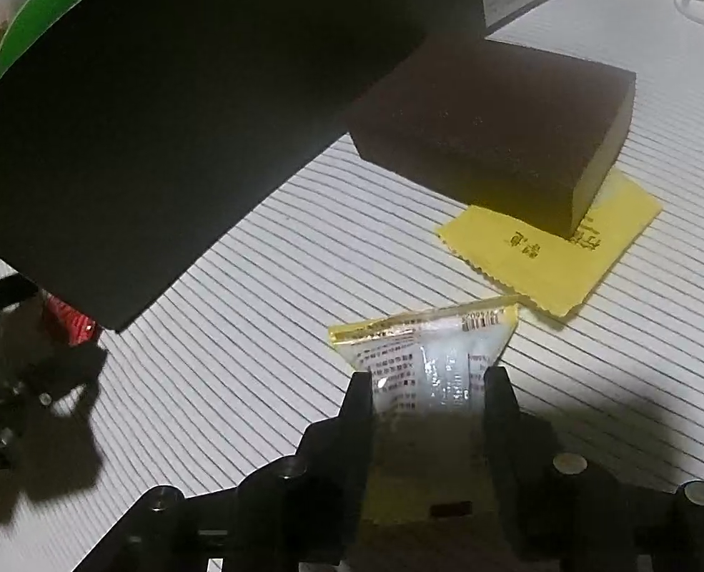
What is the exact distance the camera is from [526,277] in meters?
0.128

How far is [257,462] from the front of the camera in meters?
0.136

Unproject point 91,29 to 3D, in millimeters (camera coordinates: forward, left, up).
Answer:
(102, 86, 76)

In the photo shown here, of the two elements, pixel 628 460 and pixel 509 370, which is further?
pixel 509 370

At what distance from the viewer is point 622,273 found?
0.405 feet

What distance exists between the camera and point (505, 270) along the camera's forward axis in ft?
0.430

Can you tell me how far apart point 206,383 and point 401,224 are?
94 mm

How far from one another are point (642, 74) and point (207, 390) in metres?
0.236

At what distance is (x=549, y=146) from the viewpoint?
120 millimetres

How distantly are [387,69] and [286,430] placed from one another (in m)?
0.157

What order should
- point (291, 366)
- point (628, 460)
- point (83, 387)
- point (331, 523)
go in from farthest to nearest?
point (83, 387) > point (291, 366) > point (628, 460) > point (331, 523)

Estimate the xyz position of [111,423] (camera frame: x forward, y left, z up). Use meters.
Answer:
(0.165, 0.107, -0.060)

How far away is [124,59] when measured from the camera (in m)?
0.117

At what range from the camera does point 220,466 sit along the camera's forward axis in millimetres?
140

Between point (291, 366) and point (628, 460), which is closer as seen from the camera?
point (628, 460)

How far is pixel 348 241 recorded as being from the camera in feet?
0.540

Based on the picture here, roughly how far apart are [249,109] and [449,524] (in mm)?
159

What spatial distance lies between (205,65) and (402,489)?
5.89 inches

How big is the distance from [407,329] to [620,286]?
70 mm

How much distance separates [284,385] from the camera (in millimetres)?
146

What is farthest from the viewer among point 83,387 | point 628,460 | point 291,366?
point 83,387

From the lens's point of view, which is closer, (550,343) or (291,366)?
(550,343)

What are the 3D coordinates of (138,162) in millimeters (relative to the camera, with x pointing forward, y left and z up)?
(145, 81, 43)
